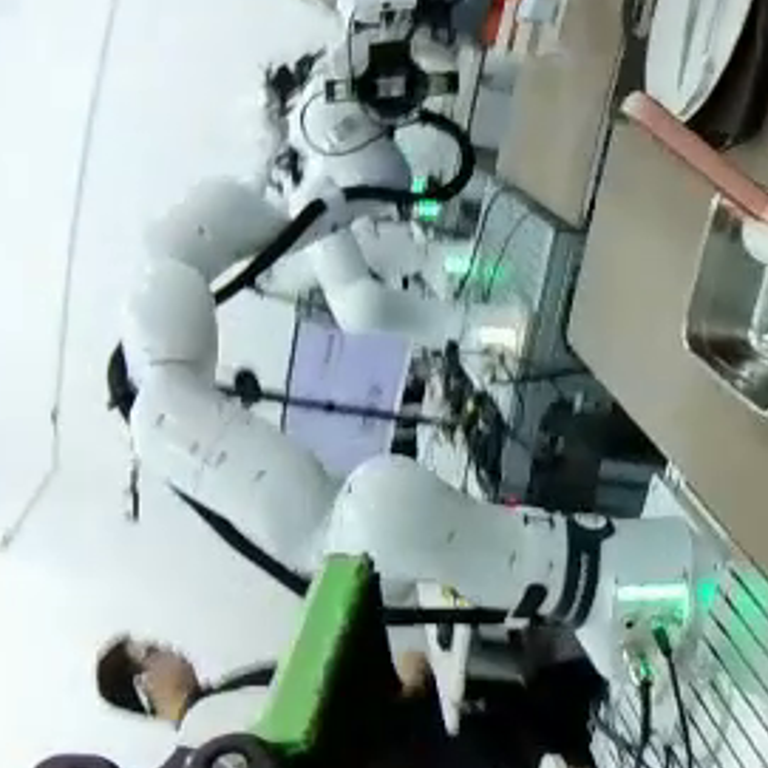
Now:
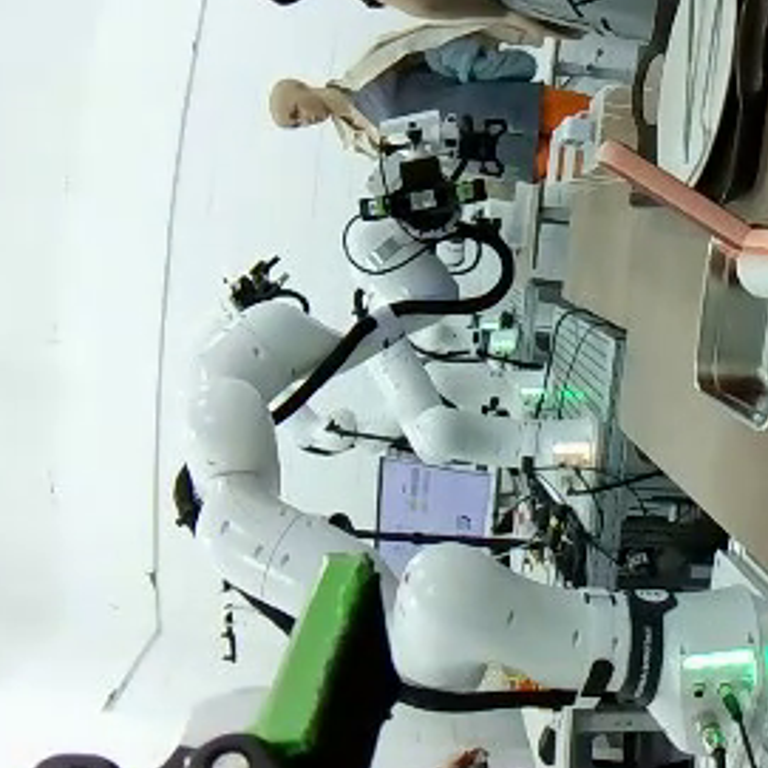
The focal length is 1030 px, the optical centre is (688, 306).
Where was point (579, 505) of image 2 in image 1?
[500, 395]
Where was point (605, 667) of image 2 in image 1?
[538, 591]
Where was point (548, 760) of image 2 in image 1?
[444, 646]
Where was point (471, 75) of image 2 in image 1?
out of view
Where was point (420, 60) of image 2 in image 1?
out of view
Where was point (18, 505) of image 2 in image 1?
out of view
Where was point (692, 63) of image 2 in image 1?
out of view
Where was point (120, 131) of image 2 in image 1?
out of view
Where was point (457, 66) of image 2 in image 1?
out of view
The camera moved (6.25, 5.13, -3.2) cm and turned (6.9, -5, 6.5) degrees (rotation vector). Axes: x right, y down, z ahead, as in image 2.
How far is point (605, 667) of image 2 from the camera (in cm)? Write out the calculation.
In image 1: (538, 591)
Lens distortion: too large to triangulate
Depth: about 104.6 cm
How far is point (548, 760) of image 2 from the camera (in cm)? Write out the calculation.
In image 1: (444, 646)
Lens distortion: too large to triangulate
Depth: about 225.5 cm
